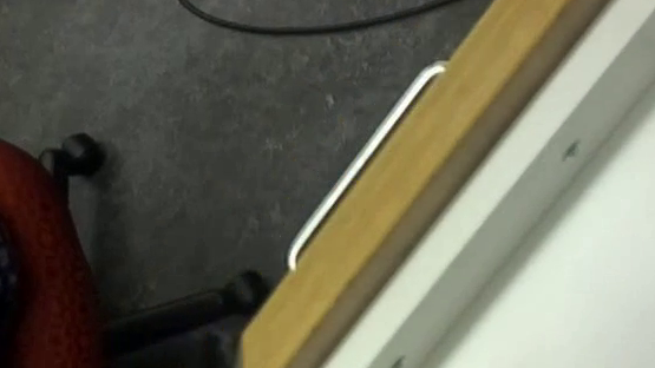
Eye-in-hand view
**In three-dimensional space, how far apart are pixel column 35, row 242 and pixel column 438, row 291 in cm?**
54.3 centimeters

**Give the depth of pixel column 557, row 361 relative to the camera. Give it in cm.**
34.6 centimeters

**how far away is pixel column 613, row 6 from the camera in this shot
Give it in cm.**
26.2 centimeters

**What is the depth value of pixel column 354, row 115 in cm?**
116.2 centimeters

